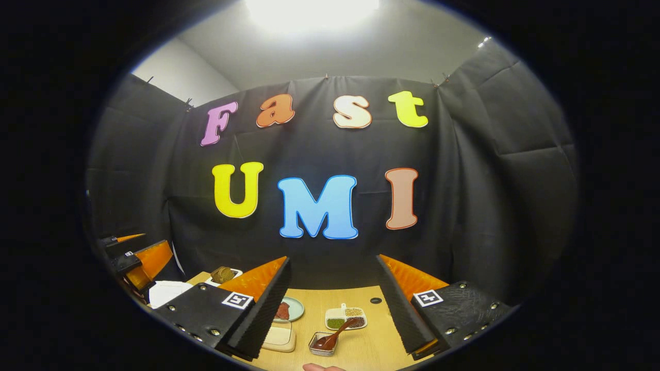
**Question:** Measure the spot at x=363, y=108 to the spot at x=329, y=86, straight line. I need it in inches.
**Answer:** 10.4 inches.

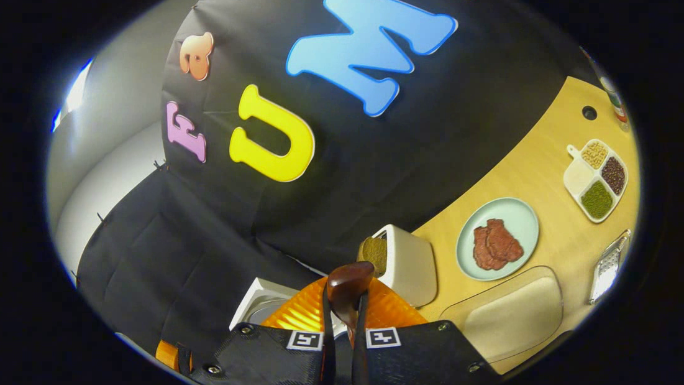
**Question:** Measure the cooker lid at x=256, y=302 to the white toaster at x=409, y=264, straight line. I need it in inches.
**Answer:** 13.6 inches.

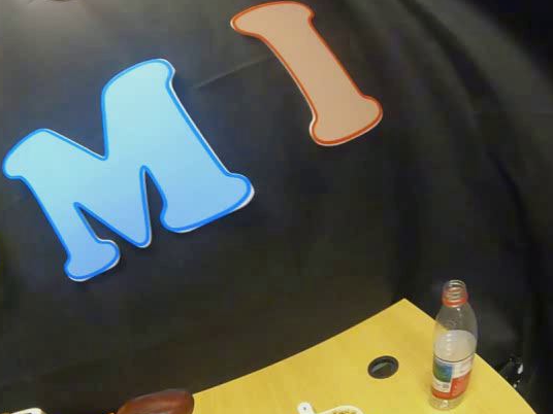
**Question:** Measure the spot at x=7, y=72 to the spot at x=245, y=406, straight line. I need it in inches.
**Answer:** 32.5 inches.

